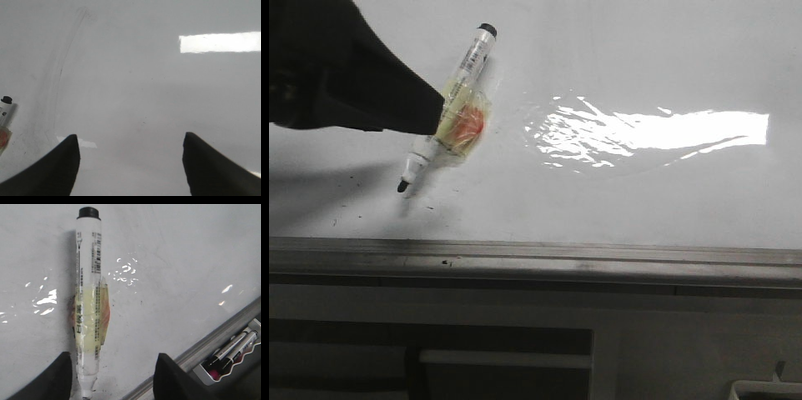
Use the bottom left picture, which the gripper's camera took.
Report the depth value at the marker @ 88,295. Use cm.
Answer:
13.9 cm
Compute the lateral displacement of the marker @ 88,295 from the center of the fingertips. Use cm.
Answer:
Left: 1.6 cm
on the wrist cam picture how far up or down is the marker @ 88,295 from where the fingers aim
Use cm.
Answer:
Up: 2.8 cm
